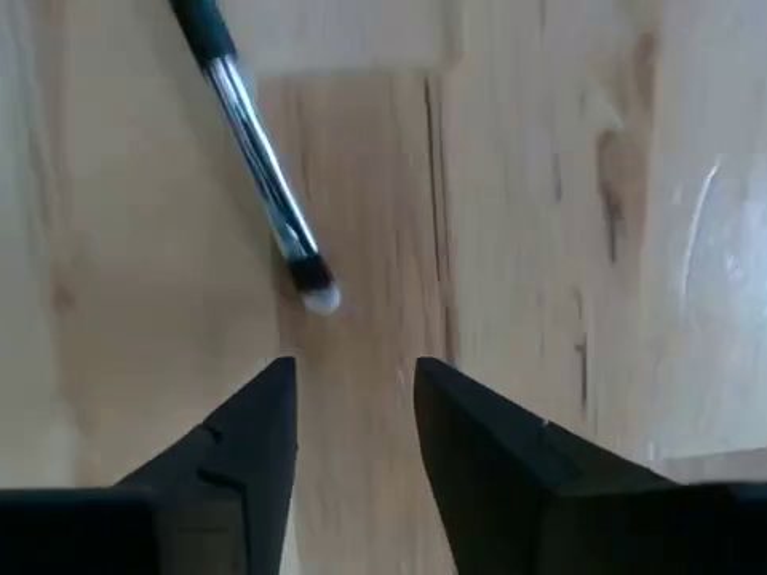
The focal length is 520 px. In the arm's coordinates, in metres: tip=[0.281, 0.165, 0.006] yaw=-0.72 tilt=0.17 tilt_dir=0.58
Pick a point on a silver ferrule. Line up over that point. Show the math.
Silver ferrule: pixel (296, 241)
Going straight down, the gripper lands at: (354, 347)
Offset right in the picture ≈ -0.014 m
Offset up in the picture ≈ 0.026 m
Picture right, in the arm's axes = (cos(yaw), sin(yaw)) = (cos(-0.72), sin(-0.72)) = (0.752, -0.659)
Picture up, in the arm's axes = (-sin(yaw), cos(yaw)) = (0.659, 0.752)
Move = offset right · picture right + offset up · picture up = -0.014 · (0.752, -0.659) + 0.026 · (0.659, 0.752) = (0.007, 0.029) m
Target = tip + move = (0.281, 0.165) + (0.007, 0.029) = (0.288, 0.194) m
Length of the move = √(0.007² + 0.029²) = 0.030 m
Already lined up (within 0.02 m)? 0.030 ≥ 0.02, so no
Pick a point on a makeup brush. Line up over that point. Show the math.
Makeup brush: pixel (211, 61)
Going straight down, the gripper lands at: (354, 347)
Offset right in the picture ≈ -0.031 m
Offset up in the picture ≈ 0.064 m
Picture right, in the arm's axes = (cos(yaw), sin(yaw)) = (cos(-0.72), sin(-0.72)) = (0.752, -0.659)
Picture up, in the arm's axes = (-sin(yaw), cos(yaw)) = (0.659, 0.752)
Move = offset right · picture right + offset up · picture up = -0.031 · (0.752, -0.659) + 0.064 · (0.659, 0.752) = (0.019, 0.069) m
Target = tip + move = (0.281, 0.165) + (0.019, 0.069) = (0.300, 0.234) m
Length of the move = √(0.019² + 0.069²) = 0.072 m
Already lined up (within 0.02 m)? 0.072 ≥ 0.02, so no
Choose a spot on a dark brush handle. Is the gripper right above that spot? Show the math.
Dark brush handle: pixel (206, 26)
Going straight down, the gripper lands at: (354, 347)
Offset right in the picture ≈ -0.032 m
Offset up in the picture ≈ 0.072 m
Picture right, in the arm's axes = (cos(yaw), sin(yaw)) = (cos(-0.72), sin(-0.72)) = (0.752, -0.659)
Picture up, in the arm's axes = (-sin(yaw), cos(yaw)) = (0.659, 0.752)
Move = offset right · picture right + offset up · picture up = -0.032 · (0.752, -0.659) + 0.072 · (0.659, 0.752) = (0.023, 0.075) m
Target = tip + move = (0.281, 0.165) + (0.023, 0.075) = (0.304, 0.240) m
Length of the move = √(0.023² + 0.075²) = 0.078 m
Lined up (within 0.02 m)? 0.078 ≥ 0.02, so no
